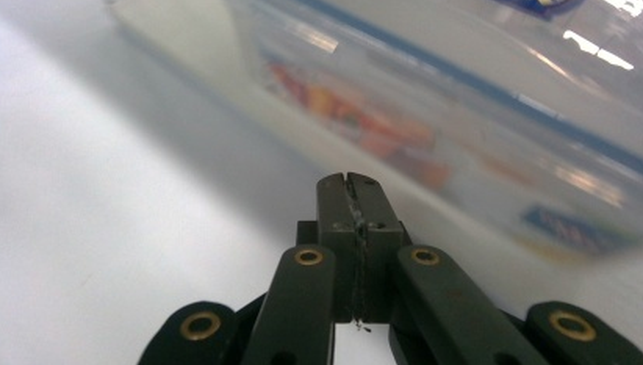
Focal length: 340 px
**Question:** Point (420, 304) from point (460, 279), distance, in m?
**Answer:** About 0.011 m.

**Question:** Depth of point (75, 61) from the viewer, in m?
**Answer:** About 0.199 m.

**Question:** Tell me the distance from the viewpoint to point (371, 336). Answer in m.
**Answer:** About 0.133 m.

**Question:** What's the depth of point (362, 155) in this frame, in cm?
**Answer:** About 16.9 cm.

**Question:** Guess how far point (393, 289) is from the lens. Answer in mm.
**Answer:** About 79 mm.

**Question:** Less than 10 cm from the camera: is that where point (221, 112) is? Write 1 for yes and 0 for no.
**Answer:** 0

